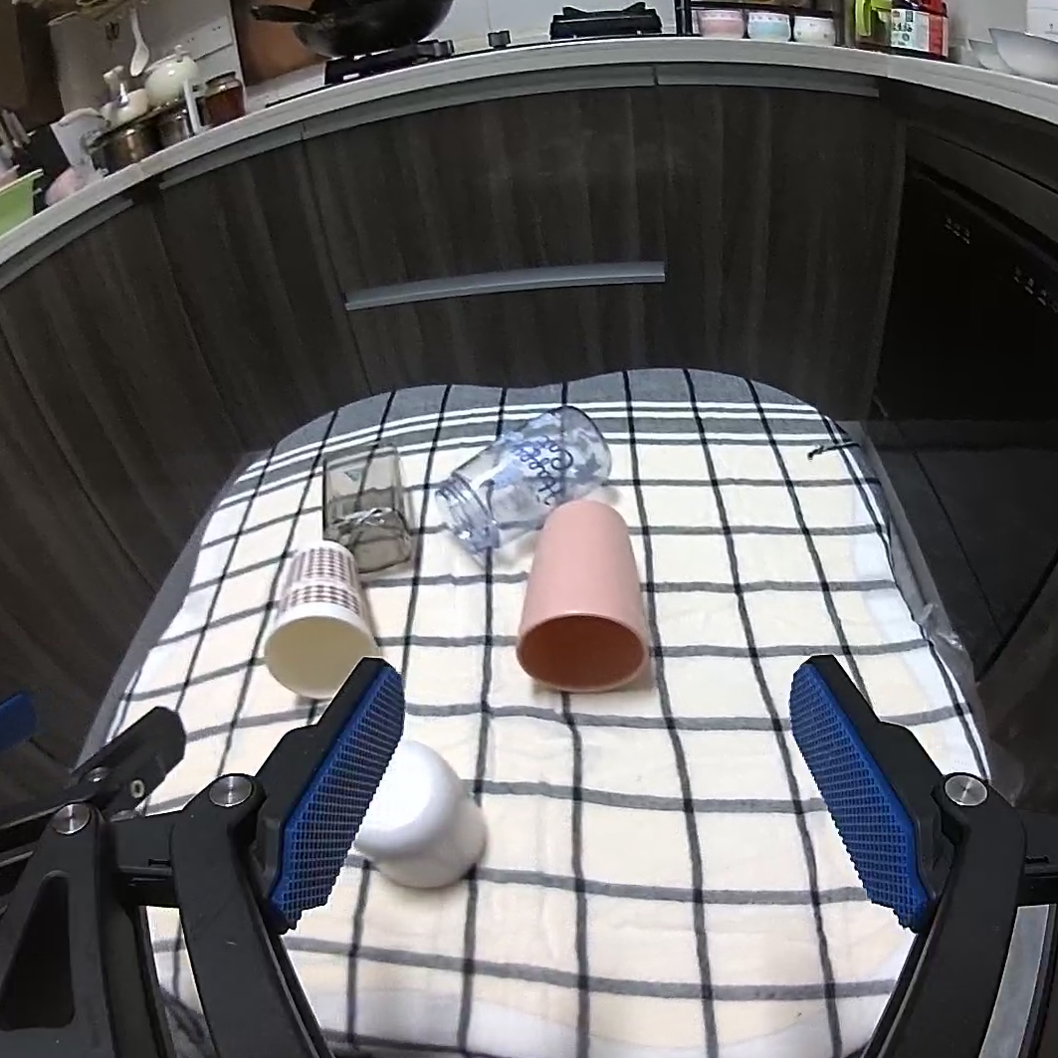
Operator: To pick up the pink cup at column 583, row 602, how wide is it across? (in cm)
Robot: That'd be about 6.5 centimeters.
Operator: How long is the pink cup at column 583, row 602 in actual size? (in cm)
Robot: Roughly 12.1 centimeters at its longest.
Operator: Between the pink cup at column 583, row 602 and the white cup at column 419, row 816, which is at greater depth?
Robot: The pink cup is further away.
